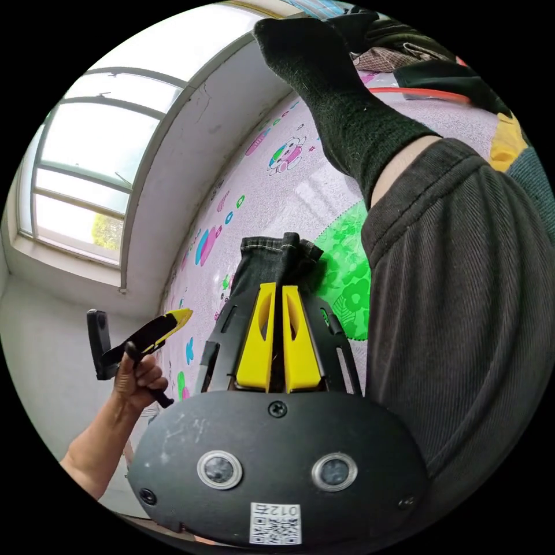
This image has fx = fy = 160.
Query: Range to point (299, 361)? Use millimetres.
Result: 67 millimetres
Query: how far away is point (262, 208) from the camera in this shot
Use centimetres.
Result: 32.3 centimetres
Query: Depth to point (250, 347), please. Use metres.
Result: 0.072 metres
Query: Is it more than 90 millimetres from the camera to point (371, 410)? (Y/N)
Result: N
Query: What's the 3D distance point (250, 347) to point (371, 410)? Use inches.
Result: 2.2 inches
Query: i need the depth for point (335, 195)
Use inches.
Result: 7.4 inches
